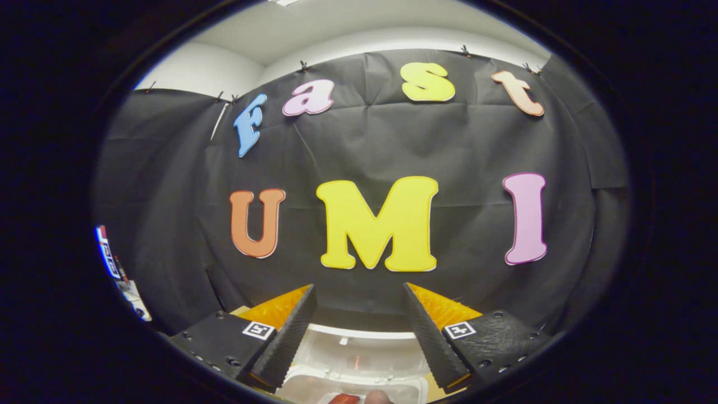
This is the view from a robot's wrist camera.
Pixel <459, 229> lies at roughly 418 millimetres from the camera.
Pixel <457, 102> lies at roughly 417 millimetres from the camera.
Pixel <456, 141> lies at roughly 427 millimetres from the camera.
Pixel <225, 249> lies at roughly 621 millimetres from the camera.
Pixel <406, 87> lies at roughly 458 millimetres from the camera.
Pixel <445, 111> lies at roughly 431 millimetres from the camera.
